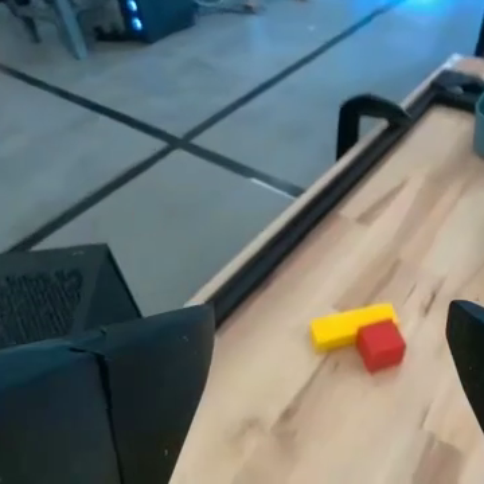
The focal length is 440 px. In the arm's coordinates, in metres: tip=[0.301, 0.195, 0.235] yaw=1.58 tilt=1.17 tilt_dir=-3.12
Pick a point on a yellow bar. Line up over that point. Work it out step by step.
Yellow bar: at (351, 327)
Spot straight below the gripper: below the picture
Gap right in the picture ≈ 0.035 m
Gap up in the picture ≈ 0.161 m
Picture right, in the arm's axes = (cos(yaw), sin(yaw)) = (cos(1.58), sin(1.58)) = (-0.009, 1.000)
Picture up, in the arm's axes = (-sin(yaw), cos(yaw)) = (-1.000, -0.009)
Move = gap right × picture right + gap up × picture up = 0.035 × (-0.009, 1.000) + 0.161 × (-1.000, -0.009) = (-0.161, 0.034) m
Target = tip + move = (0.301, 0.195) + (-0.161, 0.034) = (0.140, 0.229) m
Length of the move = √((-0.161)² + 0.034²) = 0.165 m
Lined up already (within 0.02 m)? 0.165 ≥ 0.02, so no
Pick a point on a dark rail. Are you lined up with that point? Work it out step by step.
Dark rail: at (347, 178)
Spot straight below the gripper: below the picture
Gap right in the picture ≈ 0.054 m
Gap up in the picture ≈ 0.381 m
Picture right, in the arm's axes = (cos(yaw), sin(yaw)) = (cos(1.58), sin(1.58)) = (-0.009, 1.000)
Picture up, in the arm's axes = (-sin(yaw), cos(yaw)) = (-1.000, -0.009)
Move = gap right × picture right + gap up × picture up = 0.054 × (-0.009, 1.000) + 0.381 × (-1.000, -0.009) = (-0.381, 0.051) m
Target = tip + move = (0.301, 0.195) + (-0.381, 0.051) = (-0.080, 0.246) m
Length of the move = √((-0.381)² + 0.051²) = 0.384 m
Lined up (within 0.02 m)? 0.384 ≥ 0.02, so no
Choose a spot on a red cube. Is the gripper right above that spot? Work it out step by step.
Red cube: at (379, 344)
Spot straight below the gripper: below the picture
Gap right in the picture ≈ 0.055 m
Gap up in the picture ≈ 0.135 m
Picture right, in the arm's axes = (cos(yaw), sin(yaw)) = (cos(1.58), sin(1.58)) = (-0.009, 1.000)
Picture up, in the arm's axes = (-sin(yaw), cos(yaw)) = (-1.000, -0.009)
Move = gap right × picture right + gap up × picture up = 0.055 × (-0.009, 1.000) + 0.135 × (-1.000, -0.009) = (-0.135, 0.054) m
Target = tip + move = (0.301, 0.195) + (-0.135, 0.054) = (0.166, 0.249) m
Length of the move = √((-0.135)² + 0.054²) = 0.145 m
Lined up (within 0.02 m)? 0.145 ≥ 0.02, so no
